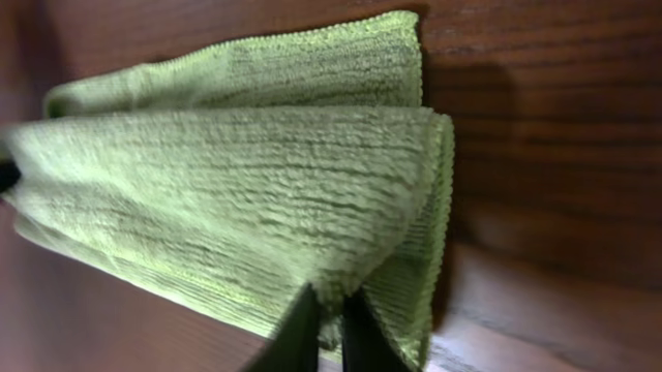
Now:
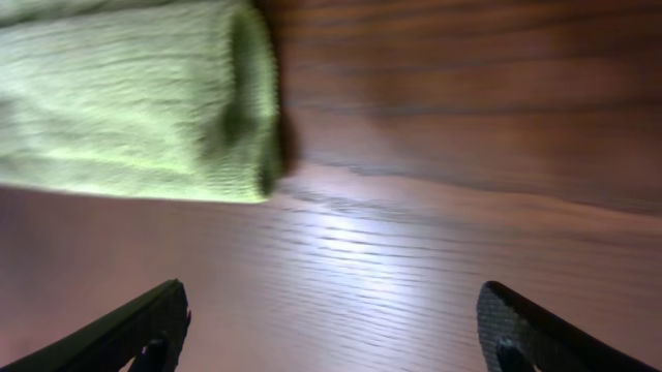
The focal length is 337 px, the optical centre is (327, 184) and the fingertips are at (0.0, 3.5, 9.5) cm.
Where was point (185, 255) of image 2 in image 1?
out of view
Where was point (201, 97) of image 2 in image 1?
[374, 238]
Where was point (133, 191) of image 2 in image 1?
[224, 317]
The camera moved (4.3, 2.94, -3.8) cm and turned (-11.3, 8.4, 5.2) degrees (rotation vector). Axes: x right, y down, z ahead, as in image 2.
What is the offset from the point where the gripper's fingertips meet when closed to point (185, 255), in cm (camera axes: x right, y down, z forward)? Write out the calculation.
Match in image 1: out of view, so can't triangulate
Estimated depth ≈ 21.2 cm
Right of the camera = (x - centre x) * depth / focal length = (185 - 327) * 21.2 / 337 = -8.9 cm
Down from the camera = (y - centre y) * depth / focal length = (255 - 184) * 21.2 / 337 = 4.5 cm
From the fingertips = (right, down, depth) - fingertips = (-8.9, 4.5, 21.2) - (0.0, 3.5, 9.5) = (-8.9, 1.0, 11.7) cm
Between the fingers? no
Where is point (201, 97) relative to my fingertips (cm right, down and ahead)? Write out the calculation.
Match in image 1: (374, 238)
Lens distortion: small
With the camera's turn undone = (374, 238) rotated by (11.3, -8.4, -5.2) degrees = (326, 169)
Parallax in x = 326 - 201 = 125 px
Pixels from centre = 326 - 327 = -1 px
Depth = (focal length * move right - pixels from centre * move ahead) / parallax = (337 * 4.3 - (-1) * (-3.8)) / 125 = (1449.1 - 3.8) / 125 = 1445.3 / 125 = 11.6 cm
Right of the camera = (x - centre x) * depth / focal length = (201 - 327) * 11.6 / 337 = -4.3 cm
Down from the camera = (y - centre y) * depth / focal length = (97 - 184) * 11.6 / 337 = -3.0 cm
From the fingertips = (right, down, depth) - fingertips = (-4.3, -3.0, 11.6) - (0.0, 3.5, 9.5) = (-4.3, -6.5, 2.1) cm
Between the fingers? no
